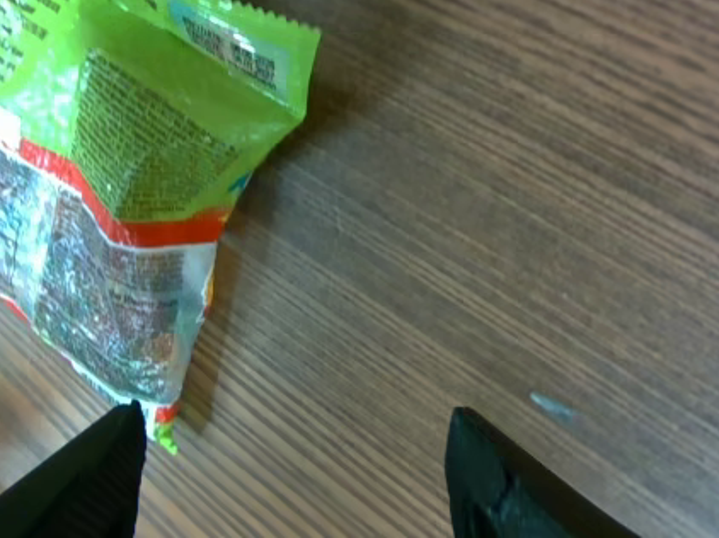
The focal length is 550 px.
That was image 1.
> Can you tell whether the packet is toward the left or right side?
left
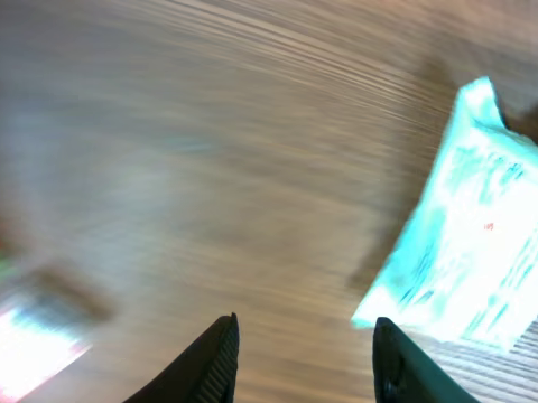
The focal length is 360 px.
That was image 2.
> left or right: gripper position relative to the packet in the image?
left
